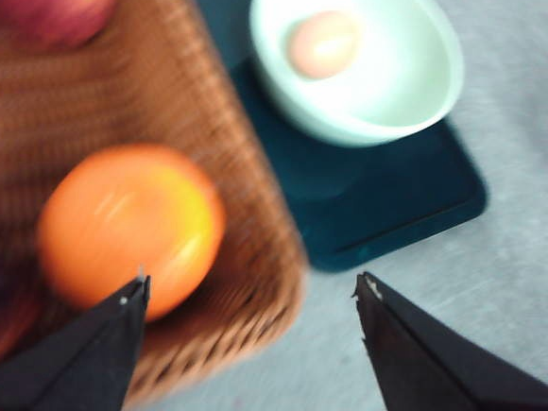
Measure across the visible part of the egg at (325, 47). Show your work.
True span ≈ 4.4 cm
Edges: (308, 18), (340, 71)
Span in the image = √((340 − 308)² + (71 − 18)²) = 62 px
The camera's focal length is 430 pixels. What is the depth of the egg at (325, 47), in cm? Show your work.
Depth = focal length × true span / span in the image = 430 × 4.4 / 62 = 30.5 cm
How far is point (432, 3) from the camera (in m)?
0.399
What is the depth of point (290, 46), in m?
0.306
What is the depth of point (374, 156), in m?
0.314
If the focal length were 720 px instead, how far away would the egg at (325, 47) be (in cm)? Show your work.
Depth = focal length × true span / span in the image = 720 × 4.4 / 62 = 51.1 cm
